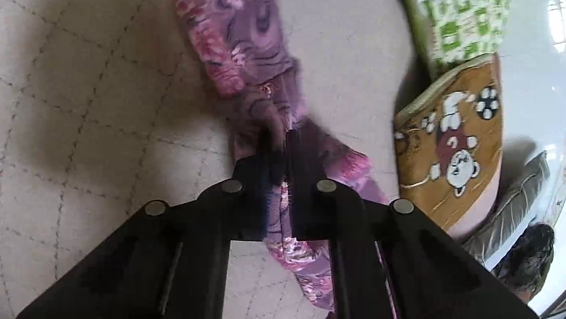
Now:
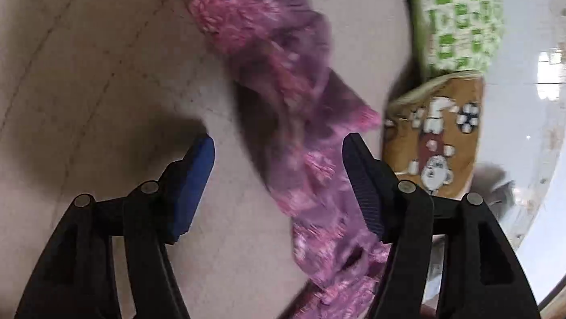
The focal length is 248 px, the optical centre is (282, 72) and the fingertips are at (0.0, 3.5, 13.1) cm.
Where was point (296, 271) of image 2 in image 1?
[312, 308]
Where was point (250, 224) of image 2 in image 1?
[251, 286]
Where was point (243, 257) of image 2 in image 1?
[250, 309]
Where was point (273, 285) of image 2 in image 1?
out of view
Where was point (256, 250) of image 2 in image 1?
[262, 302]
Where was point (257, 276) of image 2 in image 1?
out of view
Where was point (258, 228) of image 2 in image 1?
[260, 287]
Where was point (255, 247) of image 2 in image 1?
[260, 300]
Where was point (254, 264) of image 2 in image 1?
[263, 312]
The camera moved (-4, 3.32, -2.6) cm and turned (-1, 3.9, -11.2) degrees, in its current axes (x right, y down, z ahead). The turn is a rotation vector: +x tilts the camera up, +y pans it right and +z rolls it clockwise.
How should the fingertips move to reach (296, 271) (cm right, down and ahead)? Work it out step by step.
In image 1: (312, 308)
Lens distortion: too large to triangulate
Depth by eye ≈ 19.6 cm
Right of the camera ≈ 1.5 cm
Down from the camera ≈ 20.6 cm
Offset = (right, down, depth) - fingertips = (1.5, 20.6, 19.6) - (0.0, 3.5, 13.1) = (1.5, 17.1, 6.5) cm
If I closed now, would that point be between the fingertips? no
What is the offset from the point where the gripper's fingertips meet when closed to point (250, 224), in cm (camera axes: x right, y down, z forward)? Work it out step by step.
In image 1: (251, 286)
Lens distortion: too large to triangulate
Depth by eye ≈ 15.3 cm
Right of the camera ≈ -2.3 cm
Down from the camera ≈ 10.9 cm
Offset = (right, down, depth) - fingertips = (-2.3, 10.9, 15.3) - (0.0, 3.5, 13.1) = (-2.3, 7.4, 2.2) cm
If I closed now, would that point be between the fingertips? no
